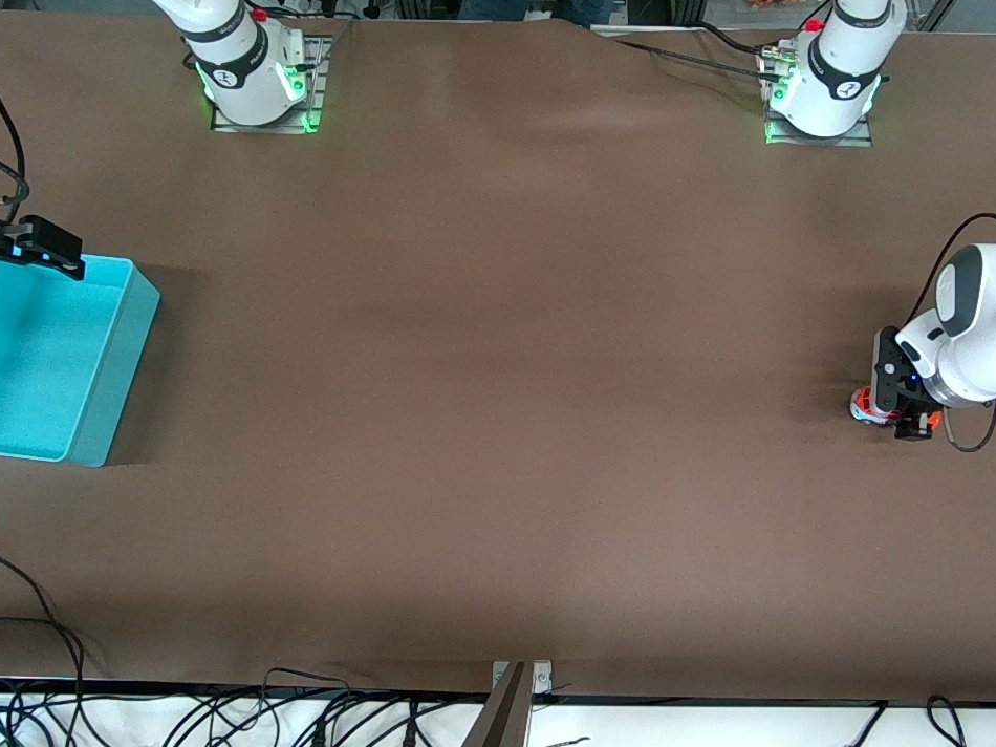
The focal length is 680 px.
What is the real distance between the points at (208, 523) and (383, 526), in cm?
26.4
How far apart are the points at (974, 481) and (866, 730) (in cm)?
40.5
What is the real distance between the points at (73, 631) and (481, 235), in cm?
85.6
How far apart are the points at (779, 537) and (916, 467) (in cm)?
24.9
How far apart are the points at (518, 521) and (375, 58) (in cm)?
91.5
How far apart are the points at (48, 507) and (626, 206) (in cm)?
103.6
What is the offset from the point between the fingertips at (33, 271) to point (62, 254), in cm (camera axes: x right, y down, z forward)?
7.5, -0.6, -6.5
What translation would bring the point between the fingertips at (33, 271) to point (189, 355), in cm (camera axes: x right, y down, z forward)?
-4.5, 7.8, 41.0
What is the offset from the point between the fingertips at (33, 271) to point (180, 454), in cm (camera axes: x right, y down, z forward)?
-3.1, 23.4, 35.5
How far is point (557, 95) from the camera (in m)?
1.25
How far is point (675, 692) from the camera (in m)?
0.95
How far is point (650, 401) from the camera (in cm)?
108.5
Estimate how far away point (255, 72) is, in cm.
116.8
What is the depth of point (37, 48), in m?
1.31
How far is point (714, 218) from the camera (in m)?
1.19
